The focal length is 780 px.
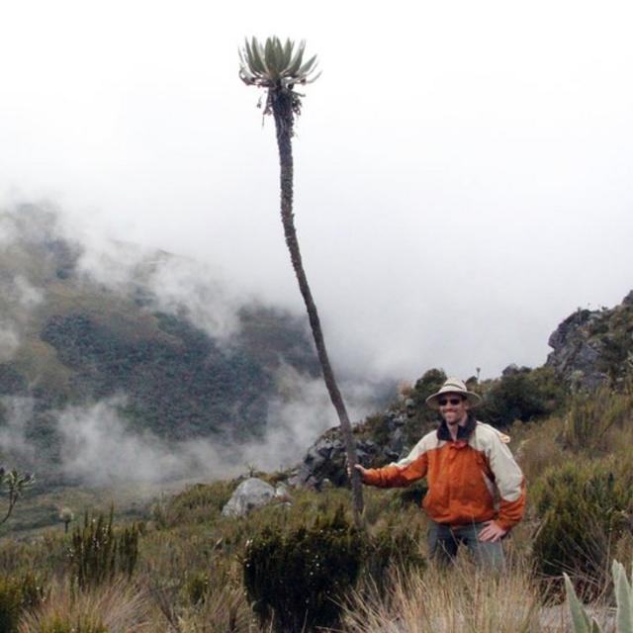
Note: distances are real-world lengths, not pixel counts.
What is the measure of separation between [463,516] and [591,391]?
1340 centimetres

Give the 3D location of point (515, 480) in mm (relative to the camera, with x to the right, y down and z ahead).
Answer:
(1387, 1139, 5402)

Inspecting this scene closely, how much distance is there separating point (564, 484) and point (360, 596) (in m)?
3.37

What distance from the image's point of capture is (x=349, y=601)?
5203mm

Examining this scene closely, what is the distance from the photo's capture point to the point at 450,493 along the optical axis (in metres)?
5.70

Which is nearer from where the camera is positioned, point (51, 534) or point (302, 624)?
point (302, 624)

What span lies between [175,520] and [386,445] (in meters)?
6.10

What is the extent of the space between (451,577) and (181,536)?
9.83 metres

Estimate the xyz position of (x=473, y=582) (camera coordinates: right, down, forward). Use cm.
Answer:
(94, 160, 467)

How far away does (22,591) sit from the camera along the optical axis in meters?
5.51

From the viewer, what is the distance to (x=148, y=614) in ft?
18.6

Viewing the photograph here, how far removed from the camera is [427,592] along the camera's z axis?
14.3 ft

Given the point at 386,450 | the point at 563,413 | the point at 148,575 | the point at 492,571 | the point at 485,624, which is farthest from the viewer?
the point at 386,450

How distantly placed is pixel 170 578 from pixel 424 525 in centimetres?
404

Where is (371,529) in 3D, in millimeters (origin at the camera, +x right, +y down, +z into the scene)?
(664, 2579, 9391)

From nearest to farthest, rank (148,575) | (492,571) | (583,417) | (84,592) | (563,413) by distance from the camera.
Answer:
1. (492,571)
2. (84,592)
3. (148,575)
4. (583,417)
5. (563,413)

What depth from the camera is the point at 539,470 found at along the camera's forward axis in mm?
11820

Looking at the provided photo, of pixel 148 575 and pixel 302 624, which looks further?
pixel 148 575

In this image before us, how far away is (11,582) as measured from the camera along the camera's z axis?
520 cm

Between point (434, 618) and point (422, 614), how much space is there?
7cm

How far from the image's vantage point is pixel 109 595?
225 inches

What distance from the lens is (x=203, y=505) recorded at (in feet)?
67.3

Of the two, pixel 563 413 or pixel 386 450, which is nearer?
pixel 563 413
